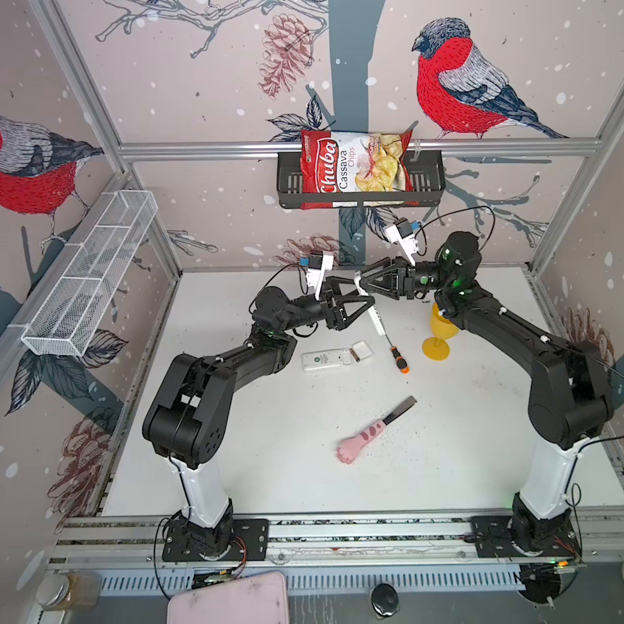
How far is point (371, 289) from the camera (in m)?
0.722
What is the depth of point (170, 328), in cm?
109.4
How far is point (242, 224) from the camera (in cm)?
115.7
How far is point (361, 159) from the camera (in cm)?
88.6
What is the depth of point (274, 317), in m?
0.669
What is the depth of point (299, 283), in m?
0.787
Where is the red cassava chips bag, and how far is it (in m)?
(339, 170), 0.888 m
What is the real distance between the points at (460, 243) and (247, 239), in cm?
73.1
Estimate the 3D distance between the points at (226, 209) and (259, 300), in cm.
54.8
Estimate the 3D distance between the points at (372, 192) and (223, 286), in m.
0.579
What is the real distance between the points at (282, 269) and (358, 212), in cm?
55.5
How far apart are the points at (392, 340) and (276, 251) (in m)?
0.477
